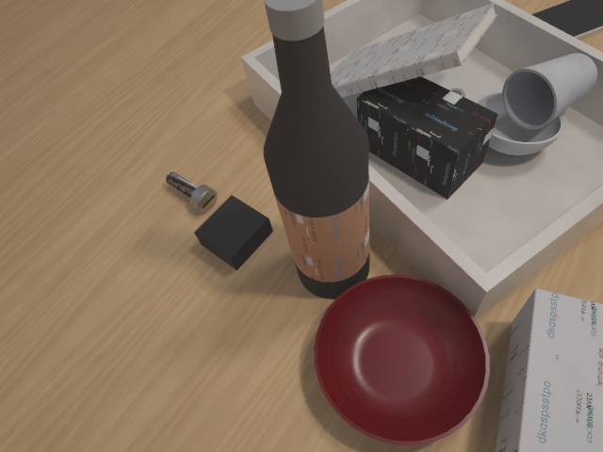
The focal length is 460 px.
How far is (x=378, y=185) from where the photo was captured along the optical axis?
44.5 centimetres

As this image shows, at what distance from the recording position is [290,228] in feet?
1.237

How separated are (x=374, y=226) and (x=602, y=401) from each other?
10.09 inches

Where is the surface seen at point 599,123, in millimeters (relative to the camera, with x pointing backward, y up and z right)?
(-539, 119, 346)

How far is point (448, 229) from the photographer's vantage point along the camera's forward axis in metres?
0.492

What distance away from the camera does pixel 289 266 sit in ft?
1.625

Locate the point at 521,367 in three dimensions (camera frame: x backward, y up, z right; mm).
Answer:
(-357, -109, 169)

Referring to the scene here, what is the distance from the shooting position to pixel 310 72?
0.261m

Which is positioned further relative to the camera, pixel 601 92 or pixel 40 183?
pixel 40 183

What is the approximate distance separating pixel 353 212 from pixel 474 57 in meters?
0.399

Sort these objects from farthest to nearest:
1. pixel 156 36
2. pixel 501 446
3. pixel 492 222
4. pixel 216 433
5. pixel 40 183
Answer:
pixel 156 36 > pixel 40 183 > pixel 492 222 > pixel 216 433 > pixel 501 446

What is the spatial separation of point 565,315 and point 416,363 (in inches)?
5.11

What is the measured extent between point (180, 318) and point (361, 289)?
0.620 feet

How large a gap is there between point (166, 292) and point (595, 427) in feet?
1.295

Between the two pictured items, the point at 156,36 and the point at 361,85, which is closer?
the point at 361,85

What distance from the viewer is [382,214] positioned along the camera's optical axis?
18.50 inches

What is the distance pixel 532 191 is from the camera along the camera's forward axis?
50.3 cm

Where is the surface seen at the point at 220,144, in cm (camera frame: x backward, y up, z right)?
(-60.4, 10.6, -10.5)

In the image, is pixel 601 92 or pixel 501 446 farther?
pixel 601 92

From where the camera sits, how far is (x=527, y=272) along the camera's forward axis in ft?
1.386

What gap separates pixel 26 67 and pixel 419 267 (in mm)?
699

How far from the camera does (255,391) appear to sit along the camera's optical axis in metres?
0.429

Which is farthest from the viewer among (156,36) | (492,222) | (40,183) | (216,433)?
(156,36)
